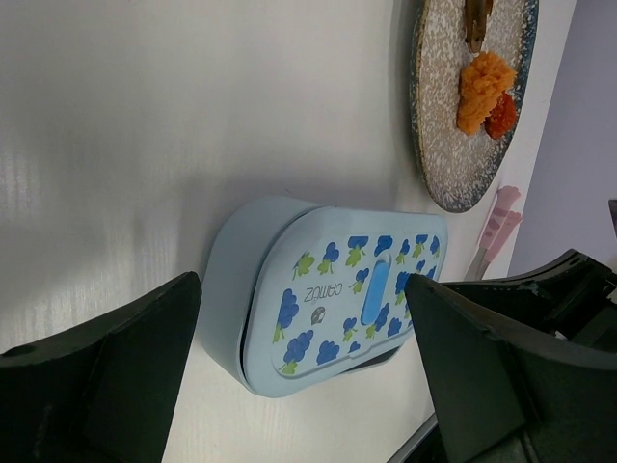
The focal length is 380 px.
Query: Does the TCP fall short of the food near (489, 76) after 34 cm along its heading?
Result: no
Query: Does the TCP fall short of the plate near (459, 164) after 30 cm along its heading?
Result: no
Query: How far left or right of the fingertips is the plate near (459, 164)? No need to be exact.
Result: Best guess: 15 cm to the right.
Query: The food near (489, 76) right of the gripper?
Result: yes
